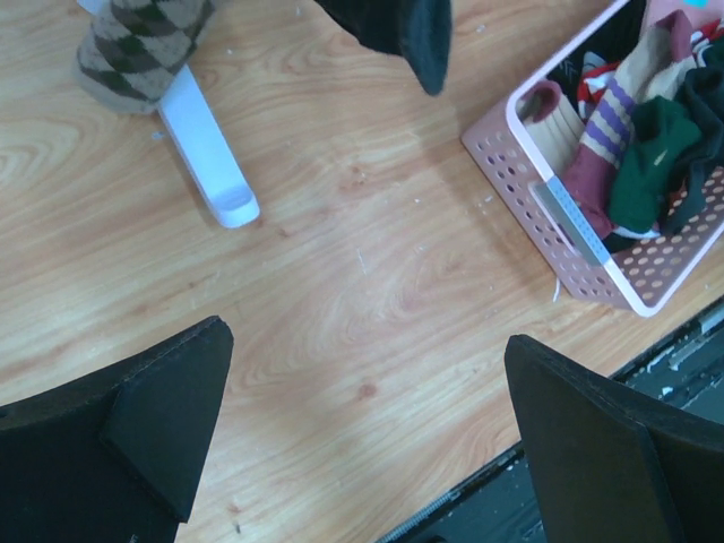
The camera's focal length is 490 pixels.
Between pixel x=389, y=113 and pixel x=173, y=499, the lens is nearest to pixel x=173, y=499.
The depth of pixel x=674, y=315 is 51 centimetres.
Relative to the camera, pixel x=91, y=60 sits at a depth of 26 centimetres.
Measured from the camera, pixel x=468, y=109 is 43 centimetres away.
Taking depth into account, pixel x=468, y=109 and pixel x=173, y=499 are 40 centimetres apart.
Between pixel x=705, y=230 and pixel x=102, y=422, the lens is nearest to pixel x=102, y=422.
